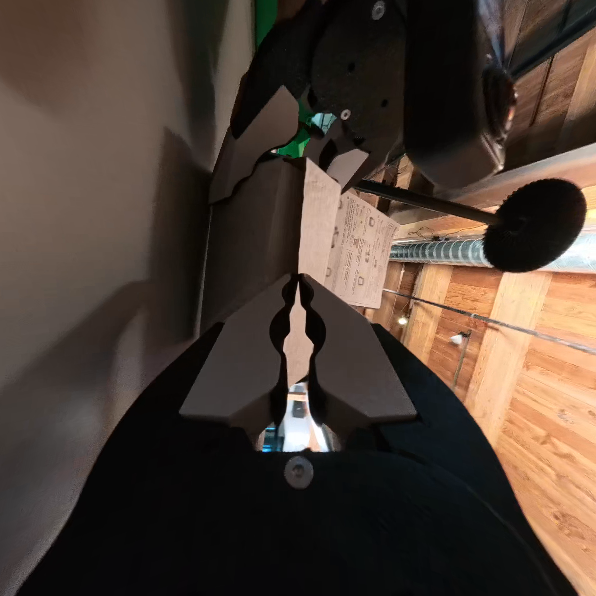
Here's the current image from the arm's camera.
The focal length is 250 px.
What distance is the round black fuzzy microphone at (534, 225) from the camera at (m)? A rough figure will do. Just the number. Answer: 1.1
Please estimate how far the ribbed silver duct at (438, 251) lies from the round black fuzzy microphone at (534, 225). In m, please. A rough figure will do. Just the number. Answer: 1.8
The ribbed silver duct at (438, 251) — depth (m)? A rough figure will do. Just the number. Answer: 2.7
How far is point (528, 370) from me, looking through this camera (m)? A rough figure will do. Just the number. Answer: 2.4
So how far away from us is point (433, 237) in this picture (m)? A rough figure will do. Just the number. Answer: 3.3
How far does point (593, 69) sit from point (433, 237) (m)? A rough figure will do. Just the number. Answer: 1.8
